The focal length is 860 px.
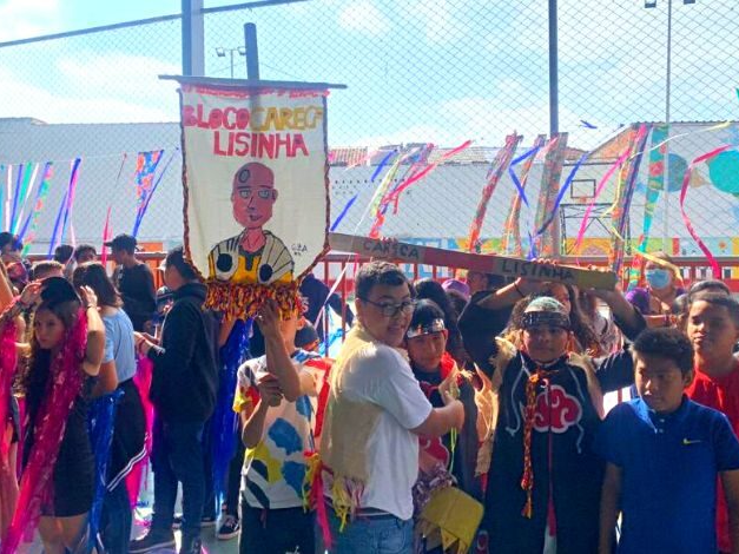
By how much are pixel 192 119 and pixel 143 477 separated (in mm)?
3550

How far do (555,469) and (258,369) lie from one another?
1.17 meters

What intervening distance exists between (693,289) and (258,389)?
2164 mm

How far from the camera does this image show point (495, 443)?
11.2ft

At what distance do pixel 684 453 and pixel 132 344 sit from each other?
9.44ft

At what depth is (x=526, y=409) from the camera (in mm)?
3302

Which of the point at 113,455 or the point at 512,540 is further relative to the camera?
the point at 113,455

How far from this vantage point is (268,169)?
3.20m

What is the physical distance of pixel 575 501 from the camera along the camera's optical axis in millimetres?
3201

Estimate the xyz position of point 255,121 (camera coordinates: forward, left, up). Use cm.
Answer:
(319, 42, 58)

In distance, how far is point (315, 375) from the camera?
11.1ft

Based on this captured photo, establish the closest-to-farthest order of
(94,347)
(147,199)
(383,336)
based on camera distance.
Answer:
(383,336) → (94,347) → (147,199)

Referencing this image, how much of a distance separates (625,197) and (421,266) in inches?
86.5

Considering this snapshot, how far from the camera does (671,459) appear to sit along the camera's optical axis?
2.94 metres

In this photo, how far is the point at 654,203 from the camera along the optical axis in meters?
5.64

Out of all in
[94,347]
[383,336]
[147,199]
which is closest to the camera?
[383,336]

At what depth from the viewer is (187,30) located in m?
4.71

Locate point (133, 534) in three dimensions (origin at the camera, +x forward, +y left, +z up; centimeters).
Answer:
(500, 138, -150)

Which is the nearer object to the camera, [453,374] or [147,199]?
[453,374]

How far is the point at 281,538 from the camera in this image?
331cm

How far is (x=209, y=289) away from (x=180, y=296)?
1569 millimetres

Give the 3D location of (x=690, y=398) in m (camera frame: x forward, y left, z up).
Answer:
(3.14, -1.16, -0.44)

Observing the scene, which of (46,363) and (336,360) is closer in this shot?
(336,360)
